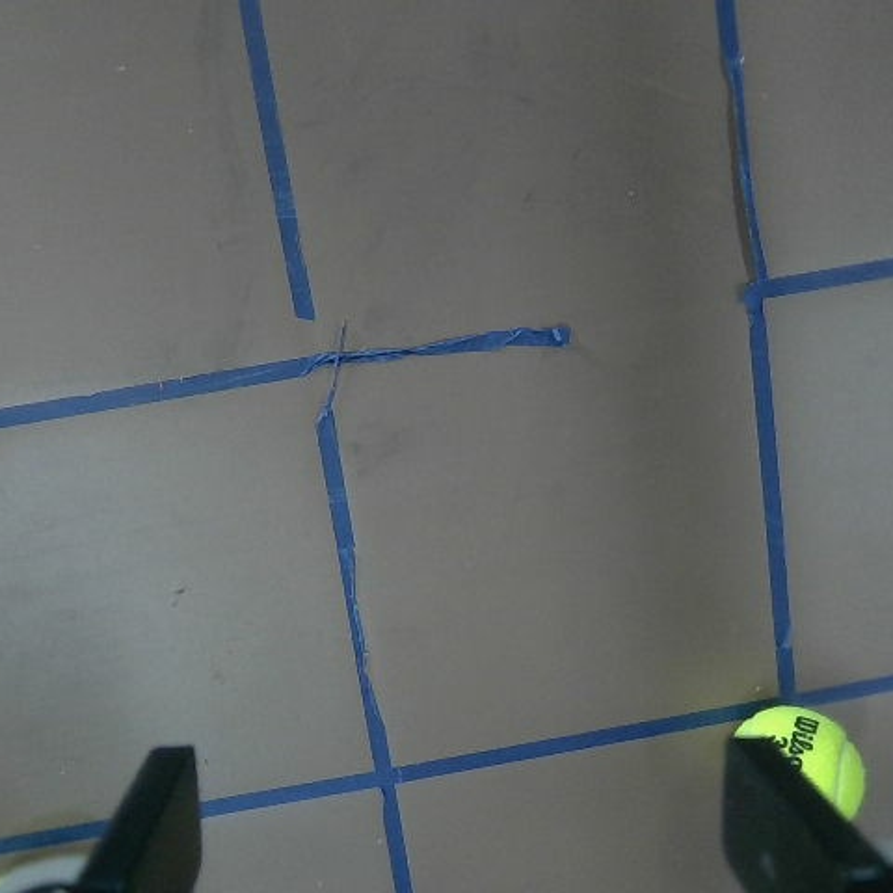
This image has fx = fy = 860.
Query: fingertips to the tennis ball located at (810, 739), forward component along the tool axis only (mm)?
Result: 280mm
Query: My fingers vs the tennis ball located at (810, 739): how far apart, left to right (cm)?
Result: Right by 20.4cm
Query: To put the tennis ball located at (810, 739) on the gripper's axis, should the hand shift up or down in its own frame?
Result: Down
